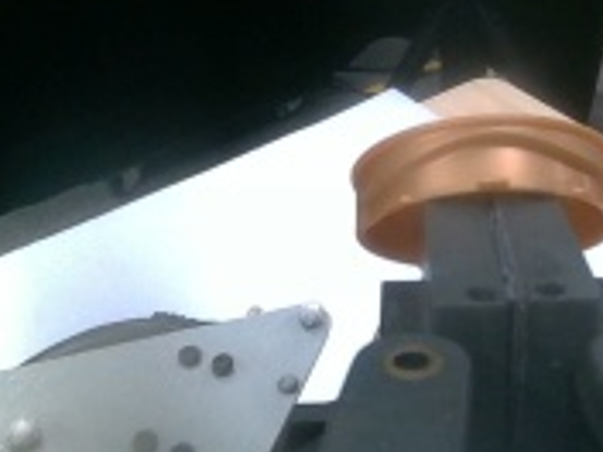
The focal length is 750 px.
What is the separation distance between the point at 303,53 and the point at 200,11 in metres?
0.220

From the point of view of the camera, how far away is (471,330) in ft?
0.261

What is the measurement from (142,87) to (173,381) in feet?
3.774

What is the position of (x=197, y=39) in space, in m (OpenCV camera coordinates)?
(-0.165, -0.304, 1.237)

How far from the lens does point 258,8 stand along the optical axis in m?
1.253

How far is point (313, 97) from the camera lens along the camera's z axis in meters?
1.452

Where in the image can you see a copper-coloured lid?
[488, 186]

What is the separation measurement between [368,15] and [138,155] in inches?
18.98

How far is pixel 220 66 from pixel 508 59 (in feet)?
1.673

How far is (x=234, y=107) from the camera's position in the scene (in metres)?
1.362

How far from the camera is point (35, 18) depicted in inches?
43.56

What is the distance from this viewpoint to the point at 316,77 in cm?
140.9

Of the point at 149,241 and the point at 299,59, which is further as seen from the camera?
the point at 299,59

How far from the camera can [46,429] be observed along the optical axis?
135mm

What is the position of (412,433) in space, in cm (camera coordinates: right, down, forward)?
(0.9, 1.7, 6.1)

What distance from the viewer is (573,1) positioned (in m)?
1.339

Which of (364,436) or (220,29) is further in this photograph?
(220,29)

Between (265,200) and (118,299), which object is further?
(265,200)
